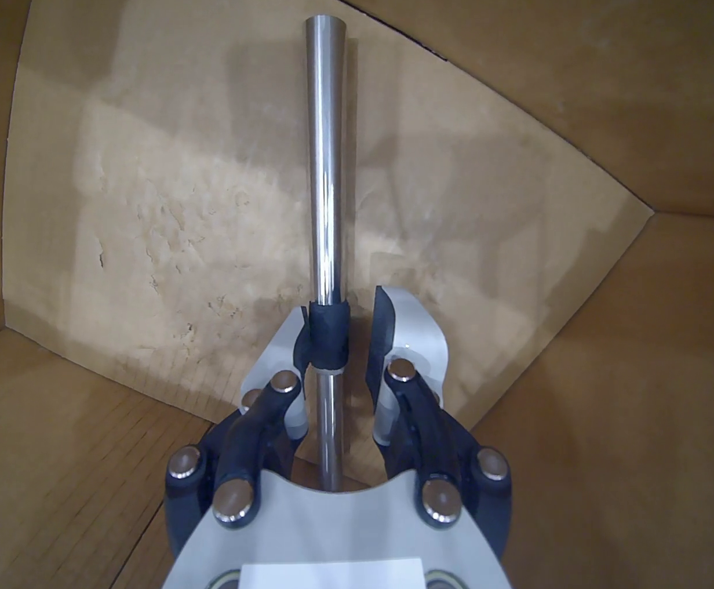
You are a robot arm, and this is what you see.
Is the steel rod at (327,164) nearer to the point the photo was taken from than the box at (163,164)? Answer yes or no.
Yes.
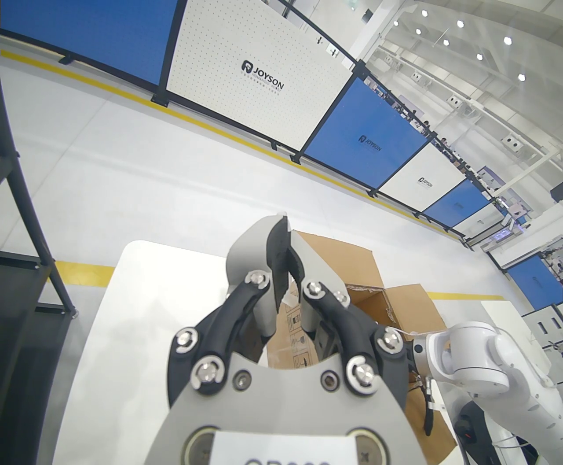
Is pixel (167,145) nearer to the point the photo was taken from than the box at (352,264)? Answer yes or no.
No.
